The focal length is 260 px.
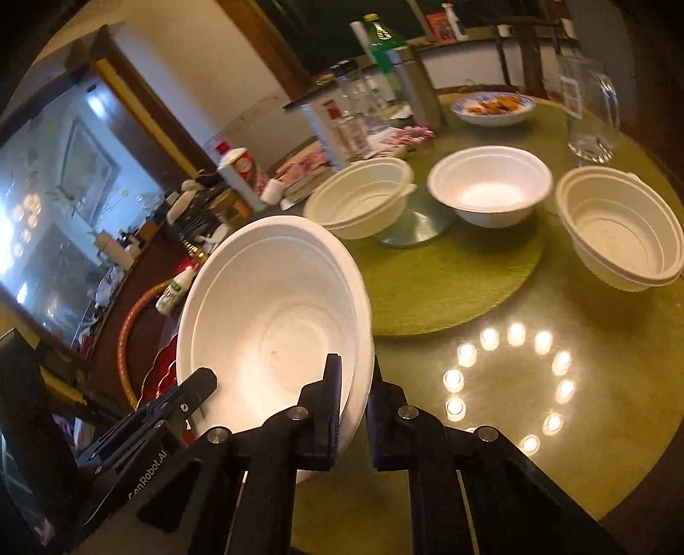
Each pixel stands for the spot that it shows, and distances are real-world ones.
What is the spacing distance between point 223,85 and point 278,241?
1.921 metres

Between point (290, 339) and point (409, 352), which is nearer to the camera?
point (290, 339)

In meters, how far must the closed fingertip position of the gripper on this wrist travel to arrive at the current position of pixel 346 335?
0.023

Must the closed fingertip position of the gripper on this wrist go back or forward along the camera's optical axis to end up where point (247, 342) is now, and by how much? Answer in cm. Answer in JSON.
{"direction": "forward", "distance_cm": 5.3}

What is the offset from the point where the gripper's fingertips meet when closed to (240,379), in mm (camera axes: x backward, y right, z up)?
(-45, -81, -26)

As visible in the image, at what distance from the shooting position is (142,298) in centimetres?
100.2

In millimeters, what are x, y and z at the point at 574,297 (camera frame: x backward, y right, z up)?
(-185, 218, -4)

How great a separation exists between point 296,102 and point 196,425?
5.893ft

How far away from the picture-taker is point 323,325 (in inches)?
6.47

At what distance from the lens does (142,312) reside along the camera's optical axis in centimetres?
99.3

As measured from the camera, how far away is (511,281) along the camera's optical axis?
0.214 m

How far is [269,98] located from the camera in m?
1.315

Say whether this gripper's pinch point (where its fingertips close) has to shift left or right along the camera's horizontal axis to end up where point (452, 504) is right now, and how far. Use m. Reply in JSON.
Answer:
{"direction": "right", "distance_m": 0.022}

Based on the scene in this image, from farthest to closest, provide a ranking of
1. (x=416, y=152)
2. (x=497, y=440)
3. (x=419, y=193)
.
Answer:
(x=416, y=152), (x=419, y=193), (x=497, y=440)

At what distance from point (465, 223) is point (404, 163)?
108 millimetres

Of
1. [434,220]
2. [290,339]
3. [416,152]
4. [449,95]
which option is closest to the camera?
[290,339]

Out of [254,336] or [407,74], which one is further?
[407,74]

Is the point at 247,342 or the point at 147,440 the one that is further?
the point at 247,342

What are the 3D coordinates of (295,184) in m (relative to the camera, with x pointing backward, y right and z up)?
(-0.516, -0.113, 0.232)

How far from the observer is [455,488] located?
4.7 cm

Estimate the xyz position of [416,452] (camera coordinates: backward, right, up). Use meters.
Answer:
(-0.062, 0.019, -0.045)

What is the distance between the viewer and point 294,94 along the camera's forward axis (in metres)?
1.292

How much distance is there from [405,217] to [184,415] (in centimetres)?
31.0

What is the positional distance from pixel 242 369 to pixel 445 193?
0.847 feet

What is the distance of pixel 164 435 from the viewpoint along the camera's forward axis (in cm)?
8.6

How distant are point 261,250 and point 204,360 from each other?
92 mm

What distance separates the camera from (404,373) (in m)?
0.235
